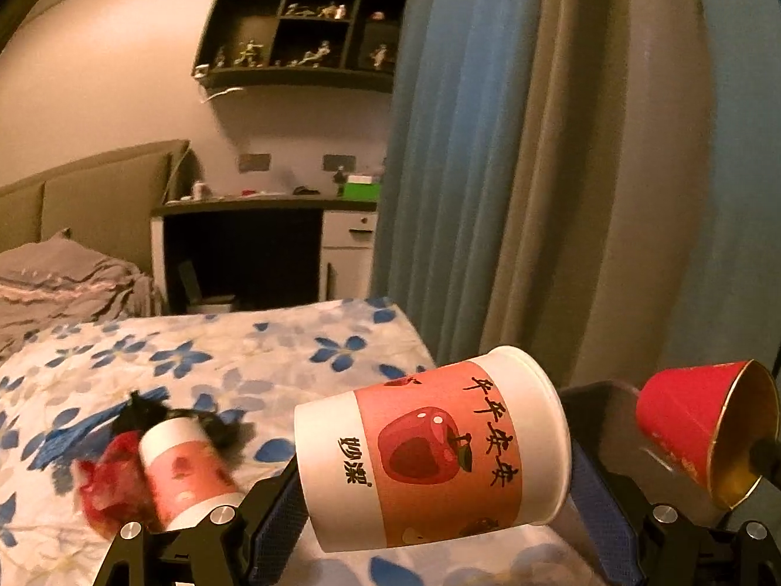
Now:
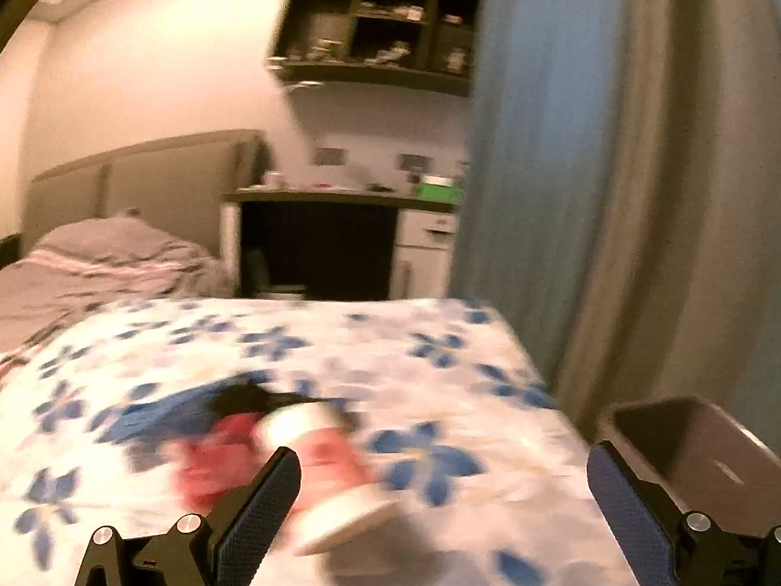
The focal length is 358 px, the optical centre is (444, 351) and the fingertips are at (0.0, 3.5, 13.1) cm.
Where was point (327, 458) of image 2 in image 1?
[182, 471]
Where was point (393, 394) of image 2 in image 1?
[285, 402]
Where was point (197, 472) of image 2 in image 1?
[92, 489]
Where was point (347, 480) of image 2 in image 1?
[197, 491]
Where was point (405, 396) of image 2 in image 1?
[297, 403]
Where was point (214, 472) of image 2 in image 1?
[104, 488]
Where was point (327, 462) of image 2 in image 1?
[186, 474]
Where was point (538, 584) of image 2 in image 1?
out of view
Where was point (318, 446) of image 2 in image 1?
[176, 460]
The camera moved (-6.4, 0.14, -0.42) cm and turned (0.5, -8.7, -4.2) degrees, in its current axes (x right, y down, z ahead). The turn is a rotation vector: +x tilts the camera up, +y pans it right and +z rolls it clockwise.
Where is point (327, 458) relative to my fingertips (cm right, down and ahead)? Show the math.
In image 1: (182, 471)
Lens distortion: too large to triangulate
Estimated depth ≈ 18.7 cm
Right of the camera ≈ -6.6 cm
Down from the camera ≈ 6.0 cm
Offset = (right, down, depth) - fingertips = (-6.6, 6.0, 18.7) - (0.0, 3.5, 13.1) = (-6.6, 2.5, 5.6) cm
Between the fingers? no
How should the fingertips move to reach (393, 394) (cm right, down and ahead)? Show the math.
In image 1: (285, 402)
Lens distortion: too large to triangulate
Estimated depth ≈ 39.3 cm
Right of the camera = (x - centre x) × depth / focal length = (393 - 444) × 39.3 / 358 = -5.6 cm
Down from the camera = (y - centre y) × depth / focal length = (394 - 351) × 39.3 / 358 = 4.7 cm
Offset = (right, down, depth) - fingertips = (-5.6, 4.7, 39.3) - (0.0, 3.5, 13.1) = (-5.6, 1.2, 26.2) cm
Between the fingers? no
